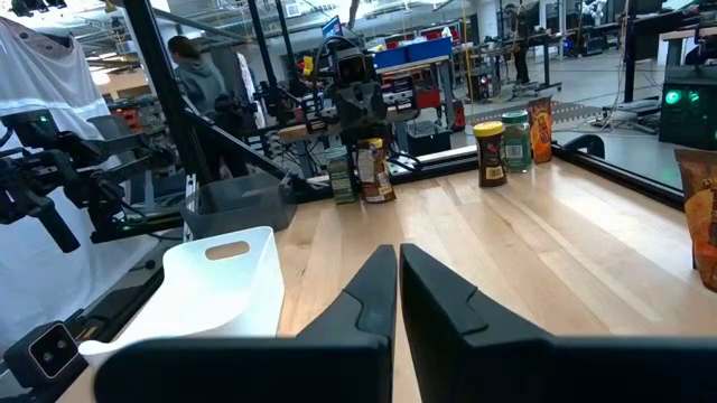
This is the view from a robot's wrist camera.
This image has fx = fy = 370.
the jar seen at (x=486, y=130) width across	43 mm
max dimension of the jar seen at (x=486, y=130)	106 mm
